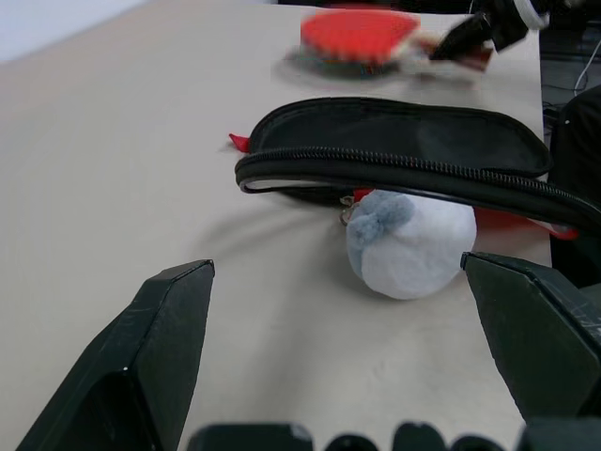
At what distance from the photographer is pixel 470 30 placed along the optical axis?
38.0cm

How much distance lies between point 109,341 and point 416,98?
407 mm

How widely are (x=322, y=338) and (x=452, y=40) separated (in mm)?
366

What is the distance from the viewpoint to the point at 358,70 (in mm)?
452

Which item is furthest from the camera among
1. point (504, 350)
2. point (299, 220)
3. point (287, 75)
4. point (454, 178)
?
point (287, 75)

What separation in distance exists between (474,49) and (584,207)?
1.127 ft

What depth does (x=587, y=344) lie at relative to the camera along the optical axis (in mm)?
61

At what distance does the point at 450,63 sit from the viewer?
0.460m

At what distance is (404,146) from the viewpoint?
1.036 ft

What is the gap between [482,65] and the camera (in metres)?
0.416

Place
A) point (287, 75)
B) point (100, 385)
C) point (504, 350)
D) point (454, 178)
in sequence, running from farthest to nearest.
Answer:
point (287, 75), point (454, 178), point (504, 350), point (100, 385)

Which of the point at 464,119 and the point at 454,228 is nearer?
the point at 454,228

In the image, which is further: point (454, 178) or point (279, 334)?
point (279, 334)

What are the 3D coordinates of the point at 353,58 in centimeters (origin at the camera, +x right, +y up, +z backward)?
(6.2, 19.8, -43.2)

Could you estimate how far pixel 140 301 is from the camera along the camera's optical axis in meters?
0.071

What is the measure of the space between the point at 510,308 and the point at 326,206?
20.5 cm

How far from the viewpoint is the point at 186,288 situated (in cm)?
8.3

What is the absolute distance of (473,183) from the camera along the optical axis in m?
0.120

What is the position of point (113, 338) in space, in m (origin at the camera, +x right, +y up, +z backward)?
(-0.032, -0.019, -0.063)

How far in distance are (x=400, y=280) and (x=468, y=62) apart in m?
0.347

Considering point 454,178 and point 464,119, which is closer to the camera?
point 454,178

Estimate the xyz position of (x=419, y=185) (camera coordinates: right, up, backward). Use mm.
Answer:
(39, 14, -121)

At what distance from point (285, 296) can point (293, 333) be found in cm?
2.6
